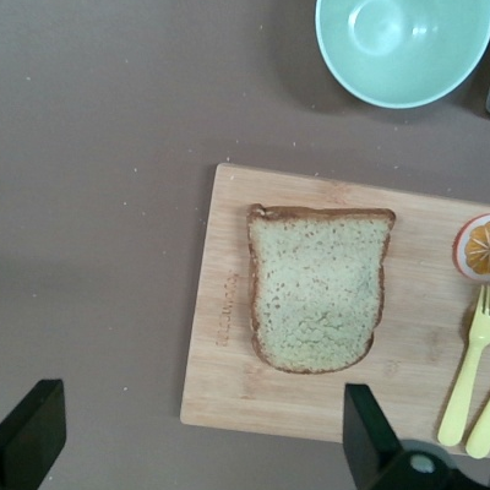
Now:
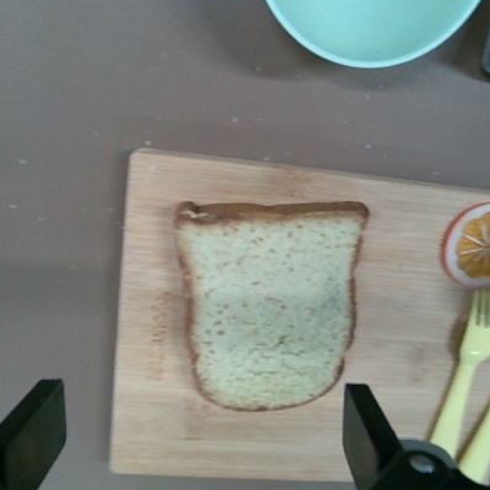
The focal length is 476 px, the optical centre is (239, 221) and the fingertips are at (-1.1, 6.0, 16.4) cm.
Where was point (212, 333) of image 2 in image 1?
[271, 306]
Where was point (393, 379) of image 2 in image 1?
[413, 357]
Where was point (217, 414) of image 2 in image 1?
[269, 378]
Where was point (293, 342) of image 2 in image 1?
[333, 317]
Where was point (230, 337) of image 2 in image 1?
[285, 310]
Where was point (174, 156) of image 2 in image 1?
[248, 169]
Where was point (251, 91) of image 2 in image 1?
[307, 122]
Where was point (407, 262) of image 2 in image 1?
[425, 259]
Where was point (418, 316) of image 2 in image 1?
[434, 304]
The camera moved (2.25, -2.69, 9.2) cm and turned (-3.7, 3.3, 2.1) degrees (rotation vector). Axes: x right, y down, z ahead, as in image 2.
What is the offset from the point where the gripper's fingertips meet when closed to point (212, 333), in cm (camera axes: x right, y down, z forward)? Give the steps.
Same point in image 1: (271, 306)
Lens distortion: small
With the camera's turn undone = (271, 306) rotated by (3.7, -3.3, -2.1) degrees = (246, 274)
Parallax in y = 274 - 333 = -59 px
Pixels from centre = 274 - 221 = 53 px
Depth = (focal length * move down - pixels from centre * move ahead) / parallax = (476 * (-2.69) - 53 * 9.2) / (-59) = (-1280.44 - 487.6) / (-59) = -1768.04 / (-59) = 30.0 cm
Right of the camera = (x - centre x) * depth / focal length = (212 - 239) * 30.0 / 476 = -1.7 cm
Down from the camera = (y - centre y) * depth / focal length = (333 - 221) * 30.0 / 476 = 7.1 cm
From the fingertips = (right, down, depth) - fingertips = (-1.7, 7.1, 30.0) - (-1.1, 6.0, 16.4) = (-0.6, 1.1, 13.6) cm
Between the fingers? no
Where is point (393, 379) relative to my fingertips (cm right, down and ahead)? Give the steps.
Same point in image 1: (413, 357)
Lens distortion: small
With the camera's turn undone = (413, 357) rotated by (3.7, -3.3, -2.1) degrees = (384, 316)
Parallax in y = 316 - 379 = -63 px
Pixels from centre = 316 - 221 = 95 px
Depth = (focal length * move down - pixels from centre * move ahead) / parallax = (476 * (-2.69) - 95 * 9.2) / (-63) = (-1280.44 - 874) / (-63) = -2154.44 / (-63) = 34.2 cm
Right of the camera = (x - centre x) * depth / focal length = (393 - 239) * 34.2 / 476 = 11.1 cm
Down from the camera = (y - centre y) * depth / focal length = (379 - 221) * 34.2 / 476 = 11.4 cm
From the fingertips = (right, down, depth) - fingertips = (11.1, 11.4, 34.2) - (-1.1, 6.0, 16.4) = (12.2, 5.4, 17.8) cm
Between the fingers? no
